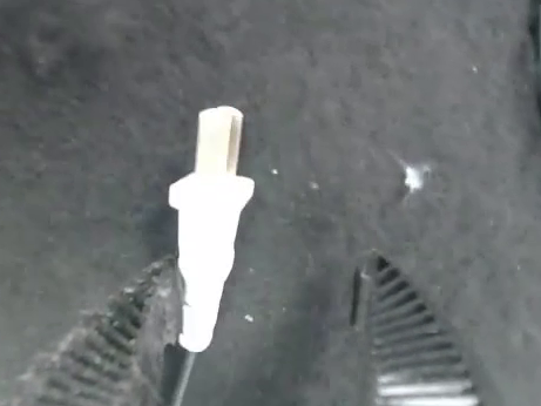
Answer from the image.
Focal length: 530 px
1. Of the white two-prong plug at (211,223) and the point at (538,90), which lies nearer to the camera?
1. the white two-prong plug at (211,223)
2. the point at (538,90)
1
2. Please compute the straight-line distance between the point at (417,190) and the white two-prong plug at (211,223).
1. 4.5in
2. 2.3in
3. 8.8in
2
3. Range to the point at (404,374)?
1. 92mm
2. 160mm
1
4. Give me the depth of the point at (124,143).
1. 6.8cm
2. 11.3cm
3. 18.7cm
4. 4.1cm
2
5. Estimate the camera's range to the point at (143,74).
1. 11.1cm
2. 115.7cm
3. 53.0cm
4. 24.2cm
1
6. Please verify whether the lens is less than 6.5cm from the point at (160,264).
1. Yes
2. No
2
